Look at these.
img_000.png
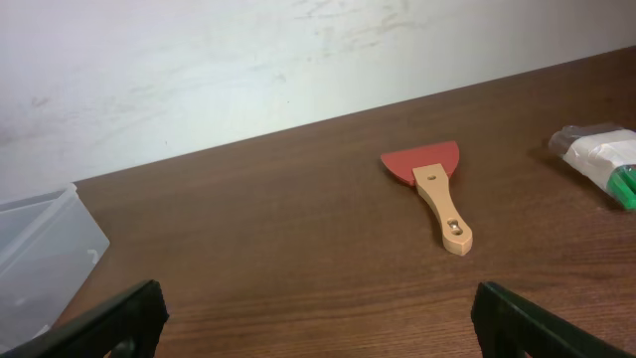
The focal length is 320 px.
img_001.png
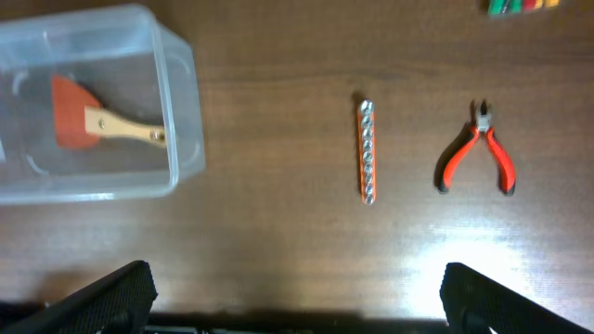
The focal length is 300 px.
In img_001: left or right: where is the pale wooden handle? left
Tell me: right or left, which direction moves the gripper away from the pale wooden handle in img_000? left
